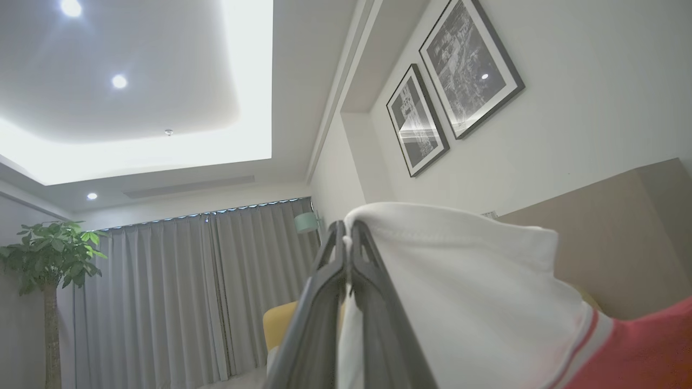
Of the spot at [300, 152] and the spot at [499, 186], the more distant from the viewpoint is the spot at [300, 152].
The spot at [133, 337] has a depth from the camera of 9.7 ft.
The camera is separated from the spot at [527, 74] by 3.4 ft.
Out of the spot at [299, 168] and the spot at [604, 272], the one further from the camera is the spot at [299, 168].
The spot at [192, 373] is at a depth of 9.8 ft.
